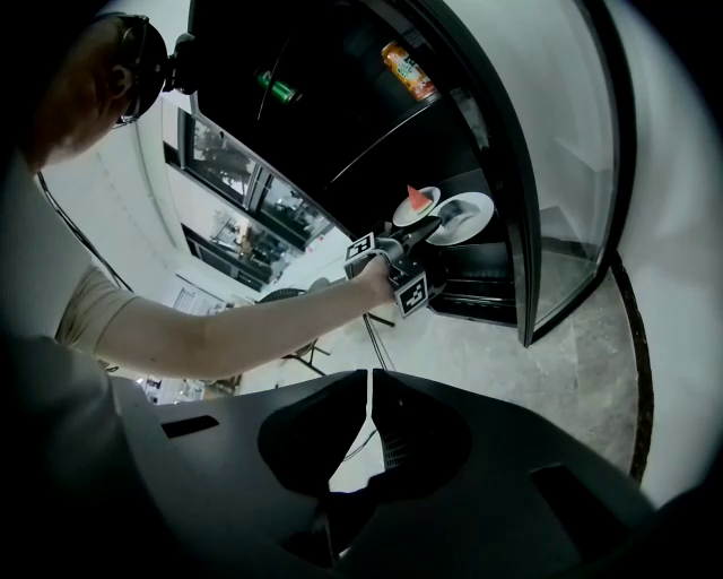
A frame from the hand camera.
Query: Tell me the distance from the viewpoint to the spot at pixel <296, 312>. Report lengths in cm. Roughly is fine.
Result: 20 centimetres
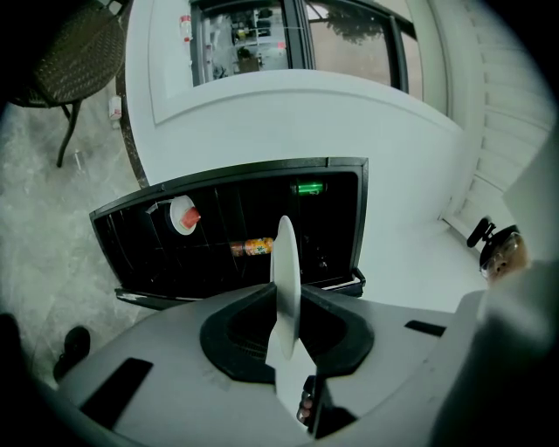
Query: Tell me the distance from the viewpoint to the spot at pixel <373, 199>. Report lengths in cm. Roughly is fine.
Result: 62 centimetres
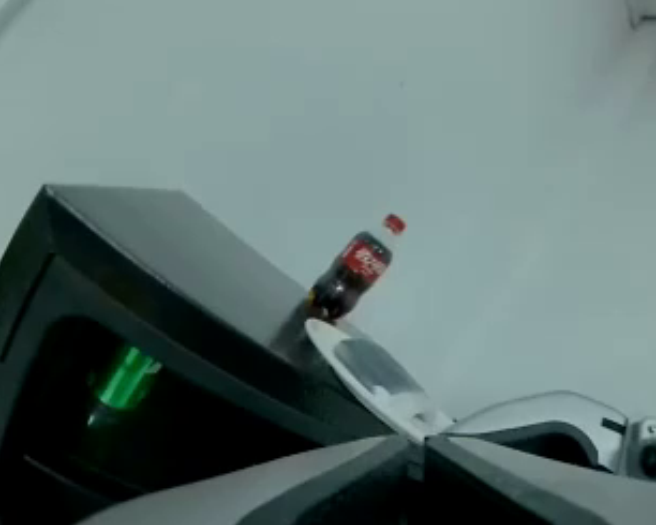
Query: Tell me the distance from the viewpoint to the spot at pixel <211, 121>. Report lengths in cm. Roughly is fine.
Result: 44 centimetres
